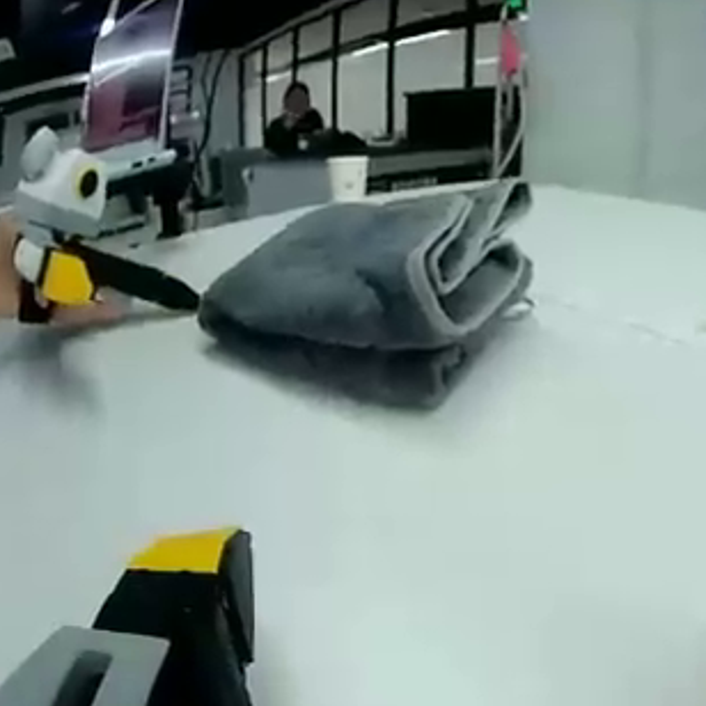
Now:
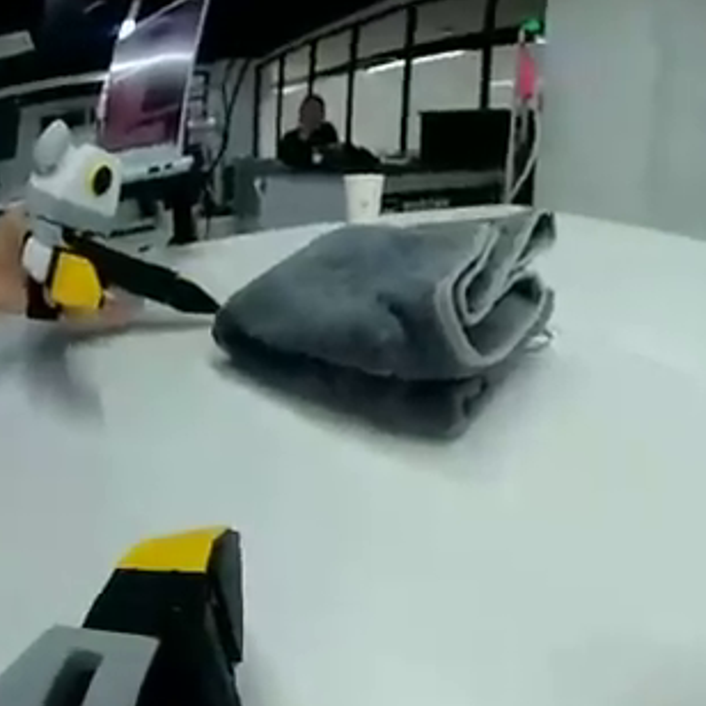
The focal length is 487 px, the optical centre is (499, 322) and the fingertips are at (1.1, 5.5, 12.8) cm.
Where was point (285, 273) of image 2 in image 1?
[265, 256]
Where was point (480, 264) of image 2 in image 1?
[453, 234]
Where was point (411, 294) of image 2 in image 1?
[387, 267]
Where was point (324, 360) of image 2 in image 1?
[305, 338]
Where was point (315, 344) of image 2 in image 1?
[294, 324]
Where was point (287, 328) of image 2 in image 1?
[268, 310]
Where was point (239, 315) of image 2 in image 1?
[222, 300]
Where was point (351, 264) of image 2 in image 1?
[329, 243]
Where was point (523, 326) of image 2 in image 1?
[500, 294]
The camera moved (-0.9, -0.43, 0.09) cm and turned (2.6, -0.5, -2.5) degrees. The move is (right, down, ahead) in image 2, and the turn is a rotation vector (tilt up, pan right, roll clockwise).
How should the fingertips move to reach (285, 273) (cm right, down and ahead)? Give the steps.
In image 1: (265, 256)
Lens distortion: too large to triangulate
Depth by eye ≈ 28.1 cm
Right of the camera ≈ -13.4 cm
Down from the camera ≈ -3.0 cm
From the fingertips = (right, down, depth) - fingertips = (-13.4, -3.0, 28.1) - (1.1, 5.5, 12.8) = (-14.5, -8.5, 15.3) cm
Between the fingers? no
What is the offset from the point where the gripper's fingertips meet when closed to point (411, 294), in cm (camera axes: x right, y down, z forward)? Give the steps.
In image 1: (387, 267)
Lens distortion: too large to triangulate
Depth by eye ≈ 22.0 cm
Right of the camera = (x - centre x) · depth / focal length = (411 - 499) · 22.0 / 487 = -4.0 cm
Down from the camera = (y - centre y) · depth / focal length = (294 - 322) · 22.0 / 487 = -1.3 cm
From the fingertips = (right, down, depth) - fingertips = (-4.0, -1.3, 22.0) - (1.1, 5.5, 12.8) = (-5.1, -6.8, 9.2) cm
Between the fingers? no
